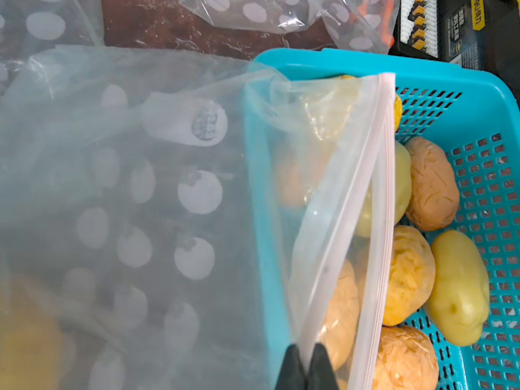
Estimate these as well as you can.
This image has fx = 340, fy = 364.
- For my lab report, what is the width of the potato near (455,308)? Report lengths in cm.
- 5 centimeters
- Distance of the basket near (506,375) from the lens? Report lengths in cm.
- 31 centimeters
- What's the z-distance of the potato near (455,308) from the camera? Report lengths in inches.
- 11 inches
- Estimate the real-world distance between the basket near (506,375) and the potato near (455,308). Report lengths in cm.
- 9 centimeters
